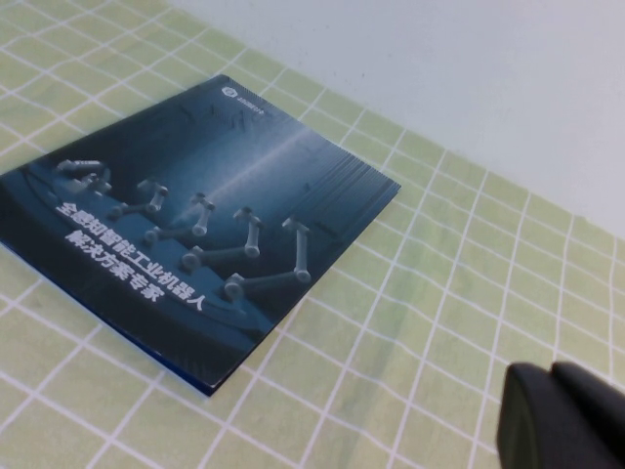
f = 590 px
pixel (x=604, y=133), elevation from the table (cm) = 9.2
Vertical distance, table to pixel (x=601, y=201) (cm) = 2.8
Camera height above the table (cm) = 31.0
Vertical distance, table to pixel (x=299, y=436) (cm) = 0.0
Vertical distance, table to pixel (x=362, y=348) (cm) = 0.0
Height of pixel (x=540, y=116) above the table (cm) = 7.8
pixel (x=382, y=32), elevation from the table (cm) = 7.6
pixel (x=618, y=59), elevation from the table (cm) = 15.7
